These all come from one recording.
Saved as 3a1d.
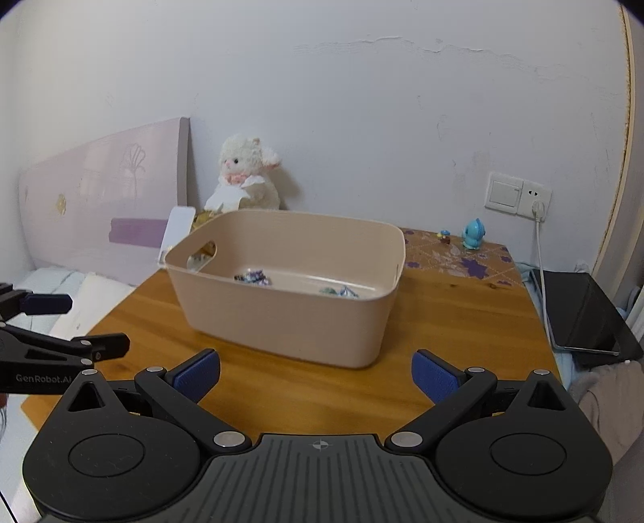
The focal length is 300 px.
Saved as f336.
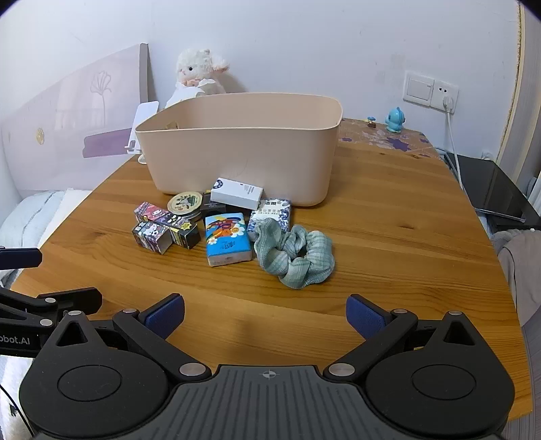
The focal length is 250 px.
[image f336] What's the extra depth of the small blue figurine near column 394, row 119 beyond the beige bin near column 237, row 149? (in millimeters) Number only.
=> 276
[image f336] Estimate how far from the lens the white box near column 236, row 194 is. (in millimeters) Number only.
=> 304
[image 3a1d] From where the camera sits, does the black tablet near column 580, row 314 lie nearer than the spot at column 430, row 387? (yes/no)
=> No
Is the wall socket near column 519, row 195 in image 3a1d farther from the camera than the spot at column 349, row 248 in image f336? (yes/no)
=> Yes
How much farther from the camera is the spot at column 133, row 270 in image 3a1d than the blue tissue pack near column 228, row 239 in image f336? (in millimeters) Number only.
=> 641
